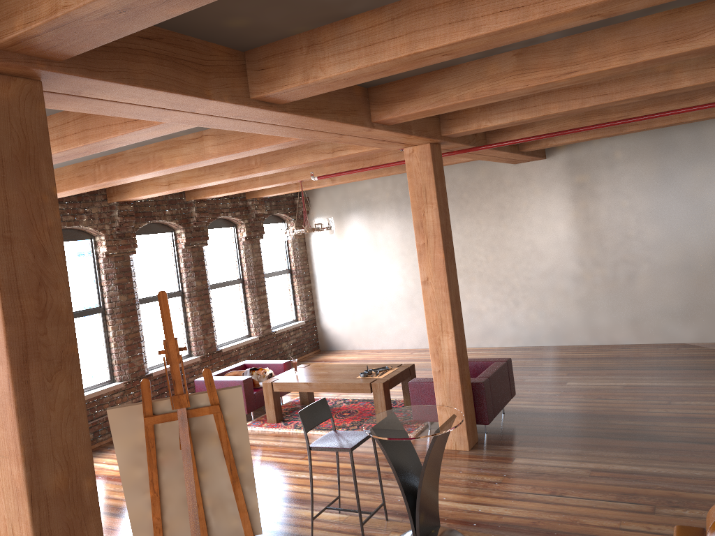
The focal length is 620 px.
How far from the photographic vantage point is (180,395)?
10.6 feet

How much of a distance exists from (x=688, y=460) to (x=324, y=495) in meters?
3.17

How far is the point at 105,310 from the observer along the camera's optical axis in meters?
8.42

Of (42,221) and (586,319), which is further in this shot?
(586,319)

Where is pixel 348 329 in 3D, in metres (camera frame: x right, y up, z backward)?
(-0.19, -1.78, -12.20)

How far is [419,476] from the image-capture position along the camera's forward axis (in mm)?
4536

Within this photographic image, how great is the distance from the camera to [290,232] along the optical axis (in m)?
8.50

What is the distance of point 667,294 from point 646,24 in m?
6.68

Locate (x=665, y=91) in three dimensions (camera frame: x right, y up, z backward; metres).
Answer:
(2.54, 1.22, -5.10)

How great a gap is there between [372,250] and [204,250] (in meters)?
3.26

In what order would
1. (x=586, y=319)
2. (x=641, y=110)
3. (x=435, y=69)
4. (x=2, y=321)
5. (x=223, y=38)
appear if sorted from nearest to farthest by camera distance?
(x=2, y=321)
(x=223, y=38)
(x=435, y=69)
(x=641, y=110)
(x=586, y=319)

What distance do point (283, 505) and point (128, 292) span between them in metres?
4.36

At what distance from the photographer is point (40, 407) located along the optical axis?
7.74 ft

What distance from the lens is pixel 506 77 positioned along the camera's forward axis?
4.22 metres

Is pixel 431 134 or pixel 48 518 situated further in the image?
pixel 431 134

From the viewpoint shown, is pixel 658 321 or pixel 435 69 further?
pixel 658 321

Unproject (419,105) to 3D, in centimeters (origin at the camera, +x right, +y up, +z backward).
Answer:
(45, 99, -455)

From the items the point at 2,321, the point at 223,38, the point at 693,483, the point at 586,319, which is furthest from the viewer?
the point at 586,319

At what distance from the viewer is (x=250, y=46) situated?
339 centimetres

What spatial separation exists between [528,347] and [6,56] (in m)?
9.49

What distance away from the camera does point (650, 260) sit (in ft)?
31.1

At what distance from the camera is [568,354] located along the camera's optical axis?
31.4ft

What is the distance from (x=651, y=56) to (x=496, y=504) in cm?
351
